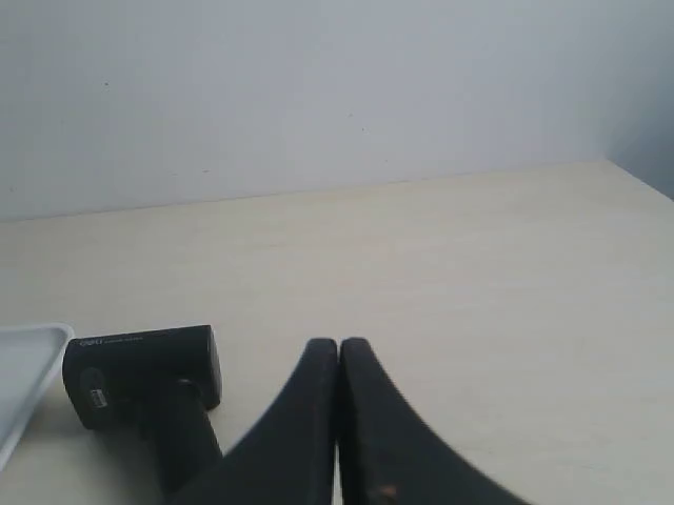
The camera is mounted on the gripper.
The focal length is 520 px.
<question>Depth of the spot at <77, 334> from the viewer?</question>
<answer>Roughly 473 mm from the viewpoint.</answer>
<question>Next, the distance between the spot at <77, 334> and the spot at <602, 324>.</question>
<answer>I'd say 457 mm.</answer>
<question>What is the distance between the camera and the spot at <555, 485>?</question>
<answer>Around 315 mm.</answer>
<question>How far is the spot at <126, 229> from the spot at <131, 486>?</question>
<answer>About 382 mm, straight-line.</answer>
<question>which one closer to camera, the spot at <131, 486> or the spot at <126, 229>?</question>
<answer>It's the spot at <131, 486>.</answer>
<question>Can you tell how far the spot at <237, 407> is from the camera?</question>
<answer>Looks like 383 mm.</answer>
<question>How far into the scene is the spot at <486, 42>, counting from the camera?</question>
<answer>The spot at <486, 42> sits about 632 mm away.</answer>
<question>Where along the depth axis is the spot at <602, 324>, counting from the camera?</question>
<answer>The spot at <602, 324> sits about 435 mm away.</answer>
